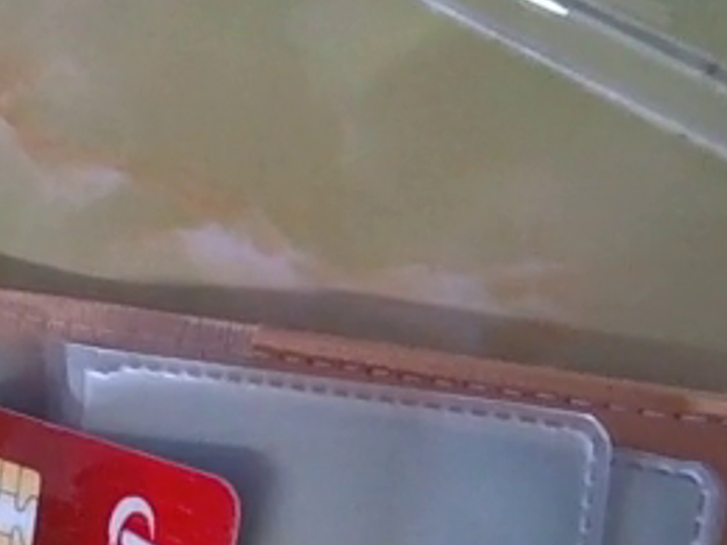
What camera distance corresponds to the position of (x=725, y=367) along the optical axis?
97 mm

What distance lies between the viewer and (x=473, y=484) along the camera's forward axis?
10.1 cm

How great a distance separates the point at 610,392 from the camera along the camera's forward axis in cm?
9.9

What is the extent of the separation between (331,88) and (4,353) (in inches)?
1.81

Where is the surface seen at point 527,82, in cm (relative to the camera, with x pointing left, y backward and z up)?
(-1.5, -10.4, 1.7)

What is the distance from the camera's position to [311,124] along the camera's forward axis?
0.112m

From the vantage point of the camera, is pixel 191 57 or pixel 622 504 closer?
pixel 622 504

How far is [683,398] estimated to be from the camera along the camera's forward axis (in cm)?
9.7

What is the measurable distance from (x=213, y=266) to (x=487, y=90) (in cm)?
3.3

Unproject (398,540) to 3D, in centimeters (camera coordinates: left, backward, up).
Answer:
(-0.3, -10.2, -2.6)

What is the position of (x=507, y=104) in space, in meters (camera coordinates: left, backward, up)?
(-0.013, -0.105, 0.015)

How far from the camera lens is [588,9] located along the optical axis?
0.337ft

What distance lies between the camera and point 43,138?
0.124 metres

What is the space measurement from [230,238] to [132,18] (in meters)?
0.027

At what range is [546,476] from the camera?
9.9 centimetres

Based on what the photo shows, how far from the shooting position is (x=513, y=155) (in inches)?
4.12

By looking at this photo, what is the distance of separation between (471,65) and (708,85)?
0.021 metres

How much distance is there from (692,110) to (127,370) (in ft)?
0.197

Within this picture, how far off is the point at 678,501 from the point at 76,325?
0.212 feet
